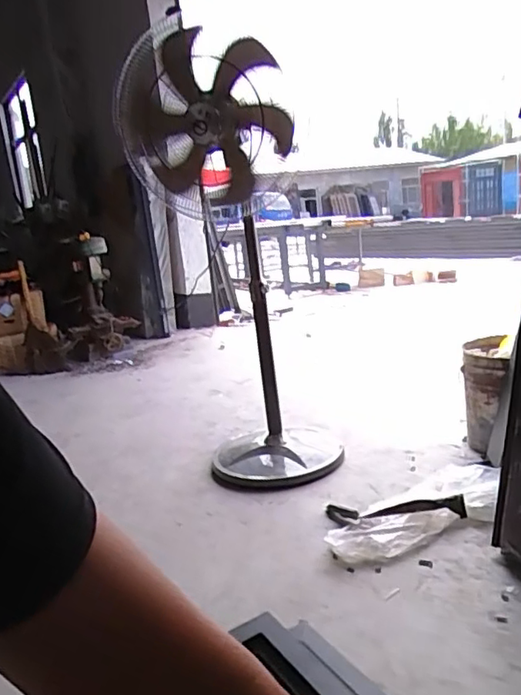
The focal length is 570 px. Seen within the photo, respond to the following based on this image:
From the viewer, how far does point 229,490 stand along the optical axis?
5.970ft

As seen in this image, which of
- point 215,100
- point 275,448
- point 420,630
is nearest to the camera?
point 420,630

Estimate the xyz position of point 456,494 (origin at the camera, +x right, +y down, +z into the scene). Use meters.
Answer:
(0.507, 0.380, 1.477)

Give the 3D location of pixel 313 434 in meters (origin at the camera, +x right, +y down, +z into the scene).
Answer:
(0.197, 0.324, 2.125)

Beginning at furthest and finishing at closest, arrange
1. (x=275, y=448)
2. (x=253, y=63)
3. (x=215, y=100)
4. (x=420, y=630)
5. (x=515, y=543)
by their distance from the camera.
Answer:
(x=275, y=448)
(x=215, y=100)
(x=253, y=63)
(x=515, y=543)
(x=420, y=630)

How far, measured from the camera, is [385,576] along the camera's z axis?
127.4 centimetres

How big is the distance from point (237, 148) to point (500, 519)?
1187 mm

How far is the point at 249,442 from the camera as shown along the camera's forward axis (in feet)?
6.50

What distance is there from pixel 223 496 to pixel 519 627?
3.018 feet

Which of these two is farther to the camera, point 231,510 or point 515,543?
point 231,510

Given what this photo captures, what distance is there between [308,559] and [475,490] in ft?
1.53

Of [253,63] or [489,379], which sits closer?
[253,63]

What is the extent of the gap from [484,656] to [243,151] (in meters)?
1.38

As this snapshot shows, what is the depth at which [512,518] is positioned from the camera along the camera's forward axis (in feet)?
4.05

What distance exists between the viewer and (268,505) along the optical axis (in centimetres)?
168.0

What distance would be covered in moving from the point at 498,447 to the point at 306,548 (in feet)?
2.35

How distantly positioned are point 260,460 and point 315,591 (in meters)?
0.68

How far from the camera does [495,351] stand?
6.057 feet

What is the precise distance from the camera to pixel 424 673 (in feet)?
3.29

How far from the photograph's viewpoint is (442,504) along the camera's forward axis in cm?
145.4

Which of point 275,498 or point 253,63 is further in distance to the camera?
point 275,498

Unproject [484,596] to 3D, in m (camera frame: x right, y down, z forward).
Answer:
(0.461, 0.512, 1.178)

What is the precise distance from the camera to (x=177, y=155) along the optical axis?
163.7 centimetres
